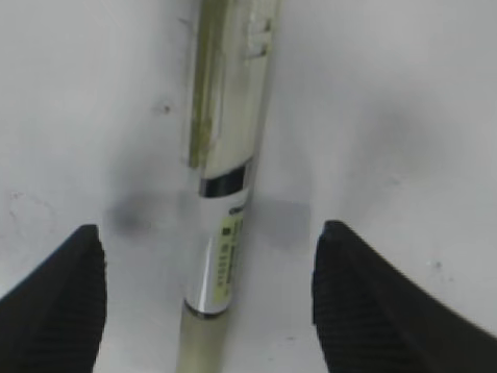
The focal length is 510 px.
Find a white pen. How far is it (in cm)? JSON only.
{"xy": [241, 3], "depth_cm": 10.1}
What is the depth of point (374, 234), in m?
0.131
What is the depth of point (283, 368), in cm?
14.7
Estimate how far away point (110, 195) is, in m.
0.126
